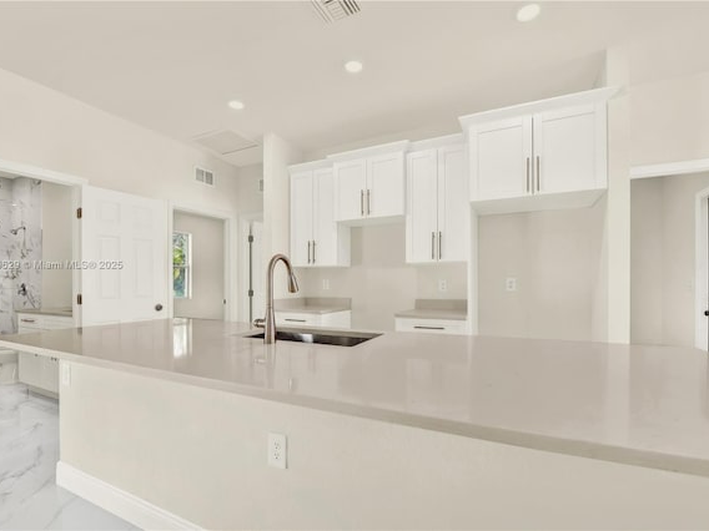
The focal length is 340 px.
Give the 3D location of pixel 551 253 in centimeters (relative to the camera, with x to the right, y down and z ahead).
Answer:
(181, -11, 310)

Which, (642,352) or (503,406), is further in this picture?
(642,352)

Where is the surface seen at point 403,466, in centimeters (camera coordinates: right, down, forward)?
(15, 62, 106)

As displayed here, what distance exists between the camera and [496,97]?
295 cm

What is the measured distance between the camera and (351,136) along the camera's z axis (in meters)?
3.80

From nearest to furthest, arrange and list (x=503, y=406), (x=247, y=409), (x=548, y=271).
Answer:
(x=503, y=406) → (x=247, y=409) → (x=548, y=271)

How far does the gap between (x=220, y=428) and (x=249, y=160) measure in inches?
154

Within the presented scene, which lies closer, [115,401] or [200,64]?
[115,401]

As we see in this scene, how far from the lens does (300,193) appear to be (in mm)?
3837

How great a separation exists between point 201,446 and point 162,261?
109 inches

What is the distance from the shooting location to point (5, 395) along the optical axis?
138 inches

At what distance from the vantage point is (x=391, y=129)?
3.61m

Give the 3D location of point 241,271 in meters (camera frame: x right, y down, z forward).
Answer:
(-1.56, 0.08, 4.80)

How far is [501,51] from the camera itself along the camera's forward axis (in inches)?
92.7

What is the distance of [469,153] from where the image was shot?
9.07ft

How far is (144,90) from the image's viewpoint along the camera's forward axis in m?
2.90

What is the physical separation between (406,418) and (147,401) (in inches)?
56.0

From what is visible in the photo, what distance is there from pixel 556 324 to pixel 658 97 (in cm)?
193

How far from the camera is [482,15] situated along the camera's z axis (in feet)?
6.64

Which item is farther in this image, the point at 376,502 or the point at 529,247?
the point at 529,247

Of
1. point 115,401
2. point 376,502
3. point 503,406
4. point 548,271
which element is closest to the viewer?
point 503,406

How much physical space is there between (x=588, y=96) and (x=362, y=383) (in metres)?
2.61

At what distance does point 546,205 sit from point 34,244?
631 centimetres
